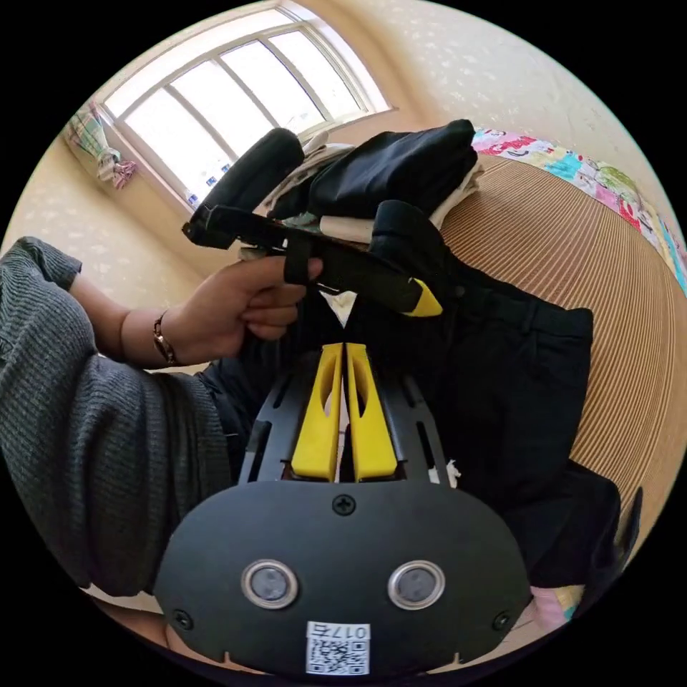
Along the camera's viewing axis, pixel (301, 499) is 4 centimeters out.
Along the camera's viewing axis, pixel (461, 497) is 4 centimeters out.
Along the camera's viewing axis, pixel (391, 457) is 6 centimeters out.
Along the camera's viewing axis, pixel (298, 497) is 4 centimeters out.
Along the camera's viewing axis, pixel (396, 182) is 21 centimeters out.
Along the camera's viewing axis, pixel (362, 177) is 24 centimeters out.
